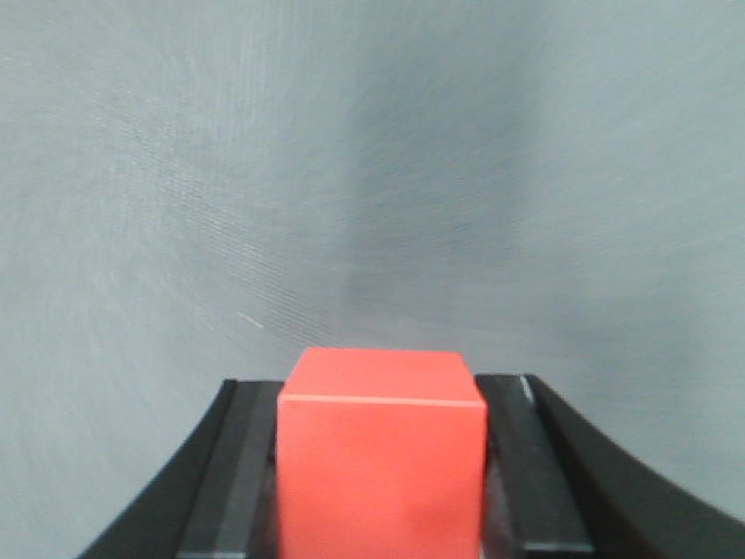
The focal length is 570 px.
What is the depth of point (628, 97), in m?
0.191
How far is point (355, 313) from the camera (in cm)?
19.2
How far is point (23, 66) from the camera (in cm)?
19.8
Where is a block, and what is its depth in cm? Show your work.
Pixel: (381, 455)
Edge pixels: (276, 453), (485, 453)
Span in pixels = 485 - 276 = 209 px
Actual span: about 3.5 cm
Distance = focal length * actual span / span in pixels = 570 * 3.5 / 209 = 9.5 cm
